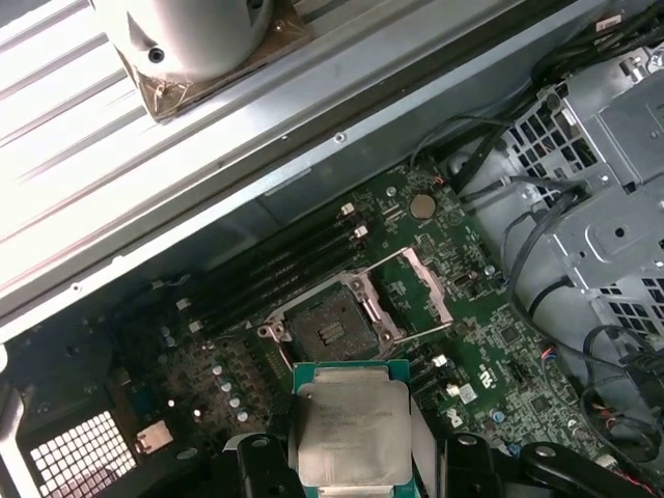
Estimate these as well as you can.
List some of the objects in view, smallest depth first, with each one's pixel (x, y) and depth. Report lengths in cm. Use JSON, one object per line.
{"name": "black cable", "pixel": [551, 185], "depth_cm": 30.9}
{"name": "black cable", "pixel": [583, 412], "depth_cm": 30.9}
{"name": "black cable", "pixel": [587, 347], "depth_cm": 31.0}
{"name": "green motherboard", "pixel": [395, 267], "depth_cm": 33.1}
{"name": "black cable", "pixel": [564, 281], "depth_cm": 33.1}

